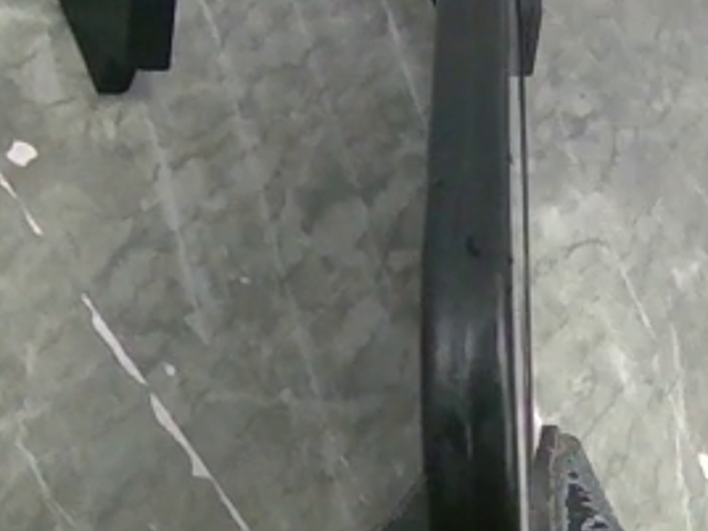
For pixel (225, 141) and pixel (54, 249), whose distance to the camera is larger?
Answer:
pixel (225, 141)
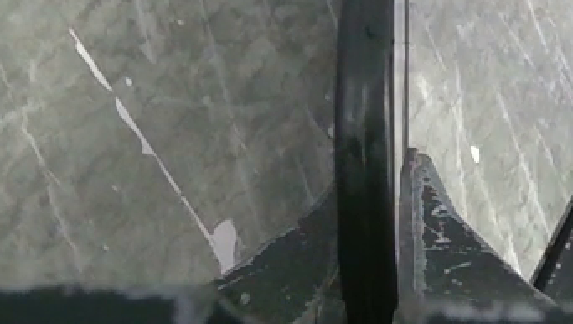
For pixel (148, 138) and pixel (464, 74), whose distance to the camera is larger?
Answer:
pixel (464, 74)
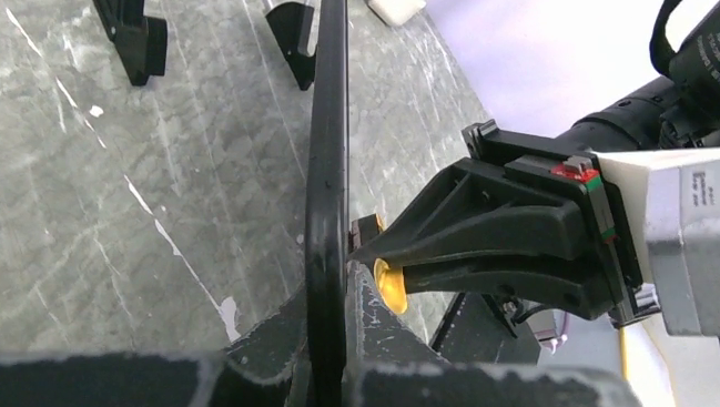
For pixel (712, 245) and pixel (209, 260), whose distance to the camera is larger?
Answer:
pixel (209, 260)
